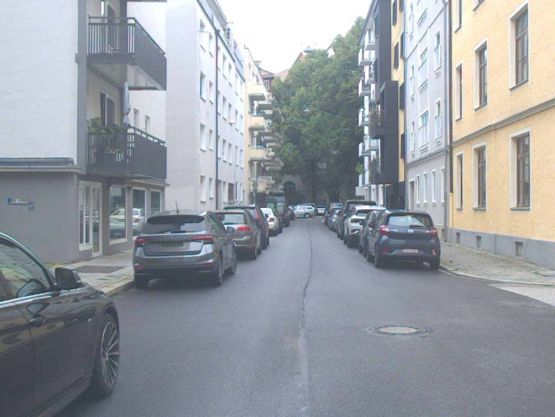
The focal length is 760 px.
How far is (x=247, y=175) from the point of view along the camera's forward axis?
2660 inches

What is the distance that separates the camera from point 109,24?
2333 centimetres

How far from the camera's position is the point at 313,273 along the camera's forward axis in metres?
17.4

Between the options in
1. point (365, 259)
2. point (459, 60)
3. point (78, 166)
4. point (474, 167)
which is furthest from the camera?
point (459, 60)

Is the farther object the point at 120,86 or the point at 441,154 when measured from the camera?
the point at 441,154

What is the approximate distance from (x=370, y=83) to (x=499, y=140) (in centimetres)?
3909

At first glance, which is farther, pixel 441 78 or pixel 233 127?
pixel 233 127

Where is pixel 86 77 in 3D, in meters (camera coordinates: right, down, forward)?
(-5.05, -3.32, 20.30)

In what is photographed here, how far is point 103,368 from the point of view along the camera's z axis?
19.3 ft

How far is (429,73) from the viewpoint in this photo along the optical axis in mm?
35546

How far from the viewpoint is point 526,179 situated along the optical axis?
2107cm

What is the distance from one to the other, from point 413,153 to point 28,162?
26.1 metres

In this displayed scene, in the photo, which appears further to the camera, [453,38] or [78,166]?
[453,38]

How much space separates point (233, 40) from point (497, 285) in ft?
156

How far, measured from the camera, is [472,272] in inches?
709

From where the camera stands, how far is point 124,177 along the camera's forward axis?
970 inches

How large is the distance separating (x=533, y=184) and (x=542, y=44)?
136 inches

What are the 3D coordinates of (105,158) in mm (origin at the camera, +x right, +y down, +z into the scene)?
(-4568, -1264, 20349)

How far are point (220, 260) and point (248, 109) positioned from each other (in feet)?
177

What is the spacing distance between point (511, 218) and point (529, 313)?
1236 centimetres

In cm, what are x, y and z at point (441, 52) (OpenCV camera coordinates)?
(718, -646, 3261)

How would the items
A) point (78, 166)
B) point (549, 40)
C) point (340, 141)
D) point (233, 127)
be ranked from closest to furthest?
point (549, 40), point (78, 166), point (233, 127), point (340, 141)

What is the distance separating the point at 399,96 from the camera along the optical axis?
46931mm
